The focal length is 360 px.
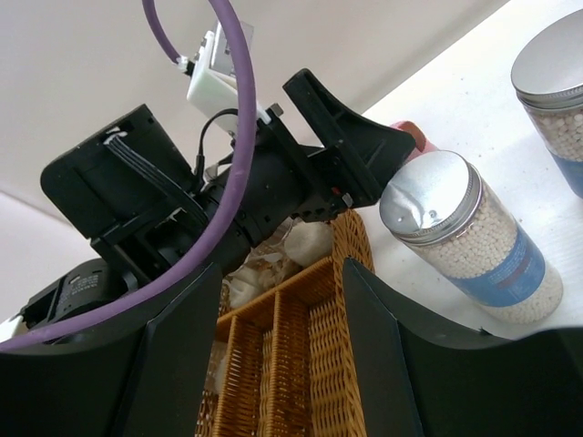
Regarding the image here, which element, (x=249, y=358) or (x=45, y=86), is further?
(x=45, y=86)

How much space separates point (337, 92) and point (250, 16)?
18.2 cm

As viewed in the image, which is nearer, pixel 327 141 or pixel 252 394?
pixel 327 141

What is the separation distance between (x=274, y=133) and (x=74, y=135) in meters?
0.618

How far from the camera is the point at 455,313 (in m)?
0.311

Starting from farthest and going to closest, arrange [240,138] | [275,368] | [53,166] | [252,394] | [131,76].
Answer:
[131,76]
[252,394]
[275,368]
[53,166]
[240,138]

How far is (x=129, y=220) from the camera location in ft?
0.647

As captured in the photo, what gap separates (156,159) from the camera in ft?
0.639

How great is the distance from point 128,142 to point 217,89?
0.069 meters

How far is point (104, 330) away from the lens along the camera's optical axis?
0.078m

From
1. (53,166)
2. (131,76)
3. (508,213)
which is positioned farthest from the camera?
(131,76)

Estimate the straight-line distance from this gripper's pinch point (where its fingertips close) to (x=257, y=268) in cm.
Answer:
35.8

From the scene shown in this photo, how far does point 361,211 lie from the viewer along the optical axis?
47.1 centimetres

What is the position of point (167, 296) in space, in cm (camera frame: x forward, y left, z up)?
(10.3, 3.6, -2.2)

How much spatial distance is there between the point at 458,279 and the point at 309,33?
0.448m

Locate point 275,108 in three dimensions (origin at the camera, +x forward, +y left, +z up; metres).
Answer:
(0.236, 0.012, 0.074)

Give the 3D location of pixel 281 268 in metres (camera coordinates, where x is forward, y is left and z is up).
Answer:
(0.489, 0.015, -0.063)

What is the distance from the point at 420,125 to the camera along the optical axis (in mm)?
472

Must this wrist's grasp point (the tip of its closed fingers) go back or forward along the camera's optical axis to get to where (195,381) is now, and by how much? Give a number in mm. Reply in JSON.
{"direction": "back", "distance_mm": 38}

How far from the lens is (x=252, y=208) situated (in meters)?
0.231

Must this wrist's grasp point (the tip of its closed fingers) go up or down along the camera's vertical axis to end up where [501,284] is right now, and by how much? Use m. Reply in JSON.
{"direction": "down", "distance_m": 0.020}

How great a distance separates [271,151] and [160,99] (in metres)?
0.463

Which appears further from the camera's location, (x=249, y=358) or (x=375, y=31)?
(x=375, y=31)

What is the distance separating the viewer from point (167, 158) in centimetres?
19.9

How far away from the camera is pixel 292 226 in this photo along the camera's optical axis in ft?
1.399

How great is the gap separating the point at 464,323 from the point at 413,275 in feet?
0.239

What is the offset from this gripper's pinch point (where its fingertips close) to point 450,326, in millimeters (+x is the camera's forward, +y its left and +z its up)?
(-71, -39, -4)
